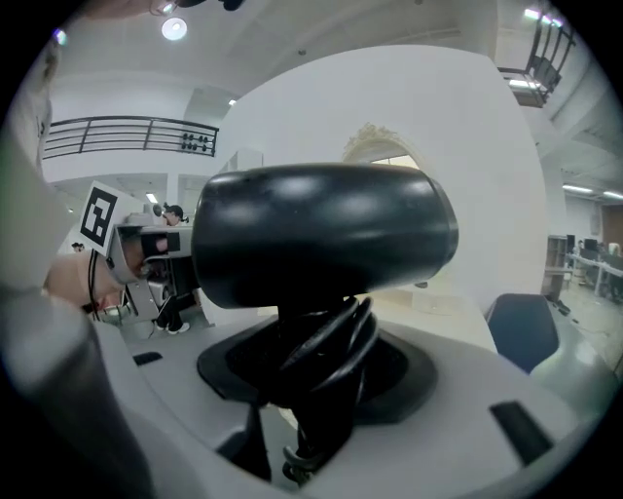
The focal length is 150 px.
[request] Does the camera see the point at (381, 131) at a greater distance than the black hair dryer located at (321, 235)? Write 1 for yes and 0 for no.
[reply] 1
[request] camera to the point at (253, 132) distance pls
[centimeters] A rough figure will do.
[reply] approx. 140 cm
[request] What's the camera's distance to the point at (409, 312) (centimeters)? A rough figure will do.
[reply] approx. 46 cm
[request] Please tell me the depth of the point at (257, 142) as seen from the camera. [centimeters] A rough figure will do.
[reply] approx. 135 cm
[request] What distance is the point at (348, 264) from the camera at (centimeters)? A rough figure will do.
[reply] approx. 7 cm
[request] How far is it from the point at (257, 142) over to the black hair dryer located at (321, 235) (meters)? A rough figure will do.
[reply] approx. 1.81 m
